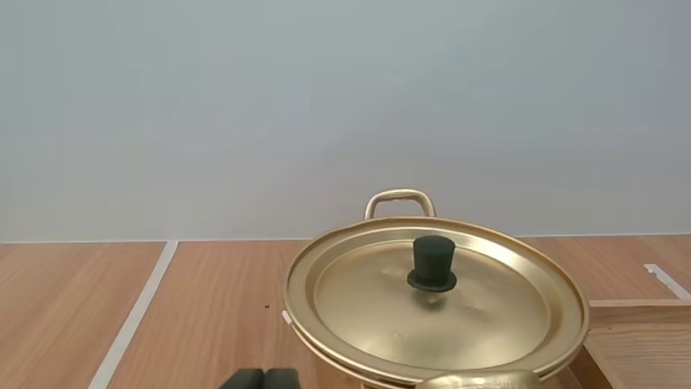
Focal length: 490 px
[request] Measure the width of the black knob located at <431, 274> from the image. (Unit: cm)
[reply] The true width of the black knob located at <431, 274> is 2.0 cm.
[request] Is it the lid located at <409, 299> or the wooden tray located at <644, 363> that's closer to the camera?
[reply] Between the lid located at <409, 299> and the wooden tray located at <644, 363>, the one more in the foreground is the lid.
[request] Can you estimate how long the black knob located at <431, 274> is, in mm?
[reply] A ruler laid along the black knob located at <431, 274> would read about 31 mm.
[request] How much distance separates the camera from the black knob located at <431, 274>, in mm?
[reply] In this image, the depth of the black knob located at <431, 274> is roughly 272 mm.
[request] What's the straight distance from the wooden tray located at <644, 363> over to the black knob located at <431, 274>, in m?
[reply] Straight-line distance, the wooden tray located at <644, 363> to the black knob located at <431, 274>: 0.169 m.
